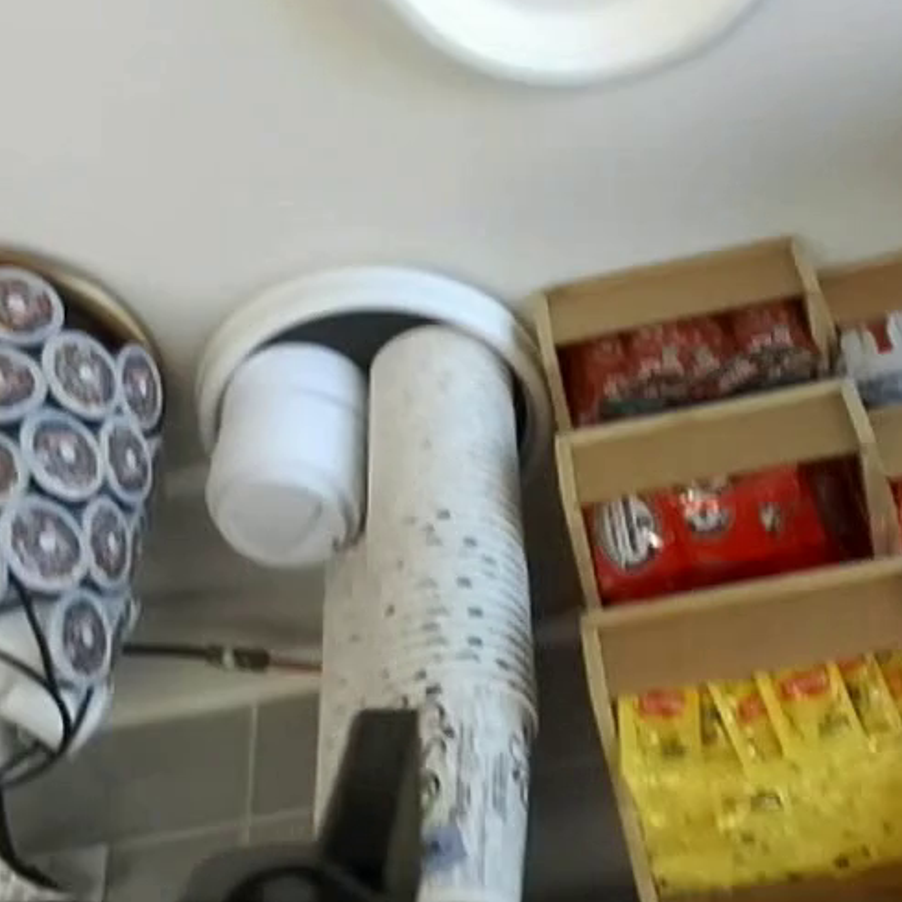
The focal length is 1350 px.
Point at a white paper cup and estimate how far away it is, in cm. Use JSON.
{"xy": [288, 460], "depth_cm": 76.0}
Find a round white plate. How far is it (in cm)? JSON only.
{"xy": [526, 39], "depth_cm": 68.9}
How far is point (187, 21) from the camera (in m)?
0.674
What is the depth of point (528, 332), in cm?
82.6
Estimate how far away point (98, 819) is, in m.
0.930
